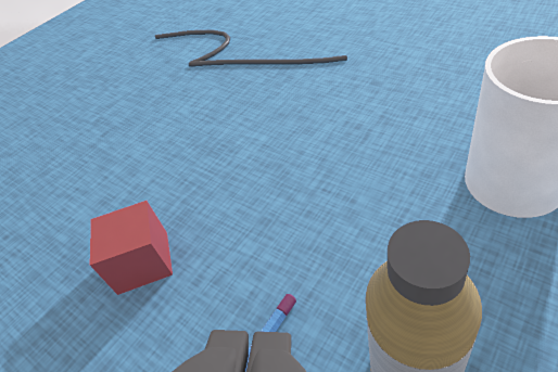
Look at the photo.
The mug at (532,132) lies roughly twenty-three centimetres from the fingertips.
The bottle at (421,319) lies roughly nine centimetres from the fingertips.
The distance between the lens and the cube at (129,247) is thirty centimetres.
